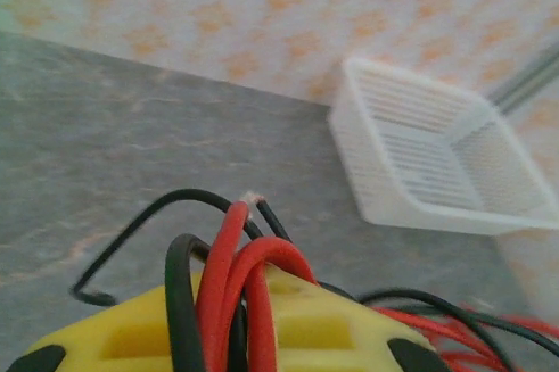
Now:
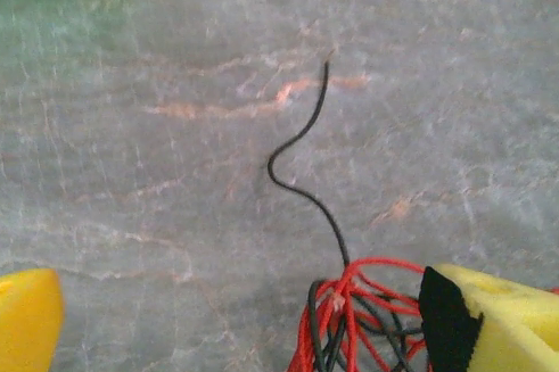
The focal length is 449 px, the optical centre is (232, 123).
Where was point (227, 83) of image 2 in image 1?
[29, 251]
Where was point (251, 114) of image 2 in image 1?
[49, 272]
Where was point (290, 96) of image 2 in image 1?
[83, 250]
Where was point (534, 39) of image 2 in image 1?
[287, 159]
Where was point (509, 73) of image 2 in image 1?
[266, 191]
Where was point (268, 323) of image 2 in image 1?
out of view
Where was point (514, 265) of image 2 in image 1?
hidden
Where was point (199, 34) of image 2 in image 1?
[5, 214]
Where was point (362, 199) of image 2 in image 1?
hidden
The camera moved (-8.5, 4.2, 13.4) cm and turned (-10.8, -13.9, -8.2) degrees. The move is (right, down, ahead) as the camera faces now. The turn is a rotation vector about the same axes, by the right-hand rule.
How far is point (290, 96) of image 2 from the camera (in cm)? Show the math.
Same point in image 1: (83, 250)
Lens distortion: small
Without the rotation = (83, 250) rotated by (10.8, 13.9, 8.2) degrees = (190, 145)
Shift in x = 190 − 290 = -100 px
Pixels from centre = 190 − 232 = -42 px
Depth = (focal length × move right − pixels from centre × move ahead) ÷ shift = (449 × (-8.5) − (-42) × 13.4) ÷ (-100) = (-3816.5 − (-562.8)) ÷ (-100) = -3253.7 ÷ (-100) = 32.5 cm
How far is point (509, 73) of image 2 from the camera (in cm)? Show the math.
Same point in image 1: (266, 191)
Lens distortion: small
Without the rotation = (266, 191) rotated by (10.8, 13.9, 8.2) degrees = (374, 119)
Shift in x = 374 − 509 = -135 px
Pixels from centre = 374 − 232 = 142 px
Depth = (focal length × move right − pixels from centre × move ahead) ÷ shift = (449 × (-8.5) − 142 × 13.4) ÷ (-135) = (-3816.5 − 1902.8) ÷ (-135) = -5719.3 ÷ (-135) = 42.4 cm
